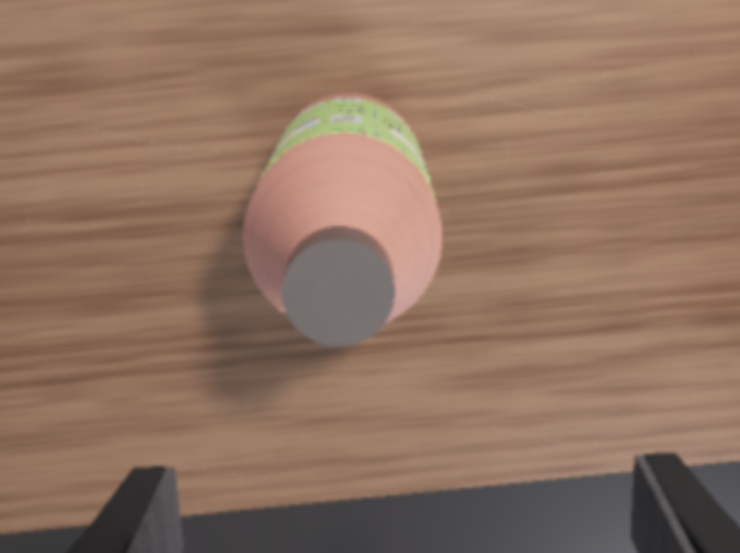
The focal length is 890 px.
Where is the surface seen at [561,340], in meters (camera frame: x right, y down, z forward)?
(0.090, 0.030, 0.415)

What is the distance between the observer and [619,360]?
41.8 cm

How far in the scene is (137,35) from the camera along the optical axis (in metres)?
0.37

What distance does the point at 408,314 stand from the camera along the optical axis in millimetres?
410

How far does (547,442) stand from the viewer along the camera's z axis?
43.3 centimetres

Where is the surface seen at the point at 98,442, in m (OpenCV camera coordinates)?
(-0.129, 0.079, 0.431)

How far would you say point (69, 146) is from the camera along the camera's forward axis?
384 mm

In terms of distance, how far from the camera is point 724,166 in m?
0.39

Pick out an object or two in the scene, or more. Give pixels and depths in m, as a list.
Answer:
- bottle (343, 207): 0.252 m

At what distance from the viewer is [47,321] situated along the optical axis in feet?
1.35

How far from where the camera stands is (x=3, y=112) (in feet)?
1.24
